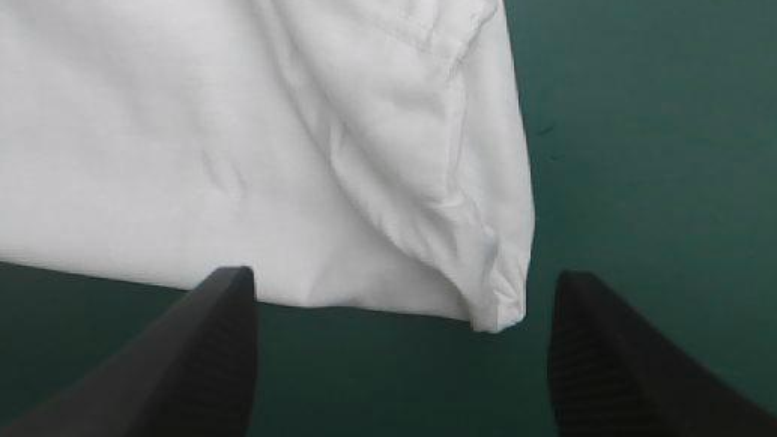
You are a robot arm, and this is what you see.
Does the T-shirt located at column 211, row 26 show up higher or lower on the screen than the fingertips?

higher

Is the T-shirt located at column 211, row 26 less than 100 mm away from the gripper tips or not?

no

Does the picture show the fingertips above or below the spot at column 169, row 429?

above

